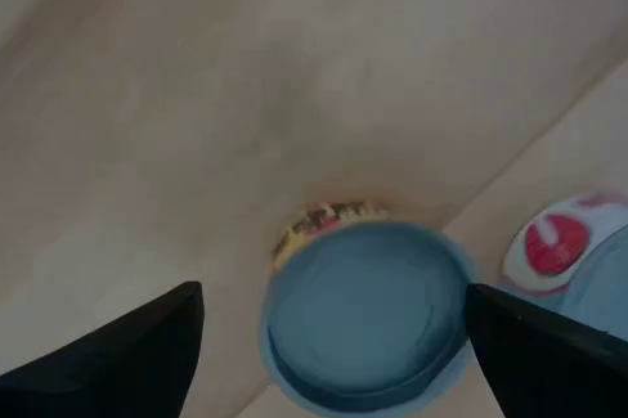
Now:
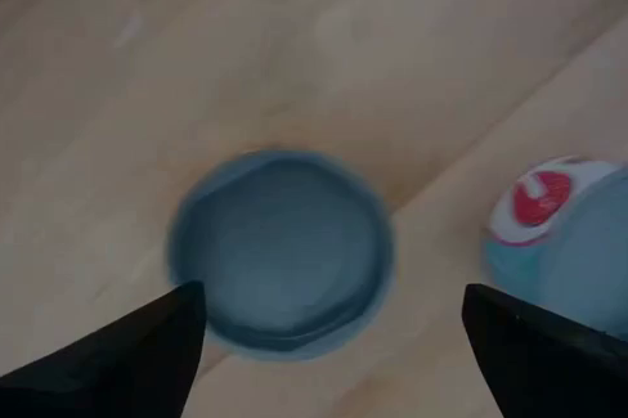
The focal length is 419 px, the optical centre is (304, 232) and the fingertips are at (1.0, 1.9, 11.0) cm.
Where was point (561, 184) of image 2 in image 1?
[578, 231]
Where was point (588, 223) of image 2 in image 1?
[608, 269]
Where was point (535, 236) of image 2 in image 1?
[556, 286]
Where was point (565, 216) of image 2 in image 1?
[585, 266]
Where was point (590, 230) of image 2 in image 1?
[610, 276]
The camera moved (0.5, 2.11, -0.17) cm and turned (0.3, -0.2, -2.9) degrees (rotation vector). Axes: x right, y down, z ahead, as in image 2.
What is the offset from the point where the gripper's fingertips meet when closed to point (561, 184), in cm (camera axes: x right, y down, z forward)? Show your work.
Match in image 1: (578, 231)
Lens distortion: small
Without the rotation = (578, 231) rotated by (-0.3, 0.2, 2.9) degrees = (580, 247)
Parallax in y = 247 - 184 = 63 px
Pixels from centre = 247 - 232 = 15 px
Depth = (focal length * move down - pixels from centre * move ahead) / parallax = (419 * 2.11 - 15 * (-0.17)) / 63 = (884.09 - (-2.55)) / 63 = 886.64 / 63 = 14.1 cm
Right of the camera ~ 8.8 cm
Down from the camera ~ -1.6 cm
From the fingertips = (right, down, depth) - fingertips = (8.8, -1.6, 14.1) - (1.0, 1.9, 11.0) = (7.8, -3.5, 3.1) cm
Would the fingertips close on that exact spot? no
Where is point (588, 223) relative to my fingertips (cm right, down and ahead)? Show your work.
Match in image 1: (608, 269)
Lens distortion: small
Without the rotation = (608, 269) rotated by (-0.3, 0.2, 2.9) degrees = (608, 287)
Parallax in y = 287 - 223 = 64 px
Pixels from centre = 287 - 232 = 55 px
Depth = (focal length * move down - pixels from centre * move ahead) / parallax = (419 * 2.11 - 55 * (-0.17)) / 64 = (884.09 - (-9.35)) / 64 = 893.44 / 64 = 14.0 cm
Right of the camera = (x - centre x) * depth / focal length = (588 - 304) * 14.0 / 419 = 9.5 cm
Down from the camera = (y - centre y) * depth / focal length = (223 - 232) * 14.0 / 419 = -0.3 cm
From the fingertips = (right, down, depth) - fingertips = (9.5, -0.3, 14.0) - (1.0, 1.9, 11.0) = (8.5, -2.2, 3.0) cm
Would the fingertips close on that exact spot? no
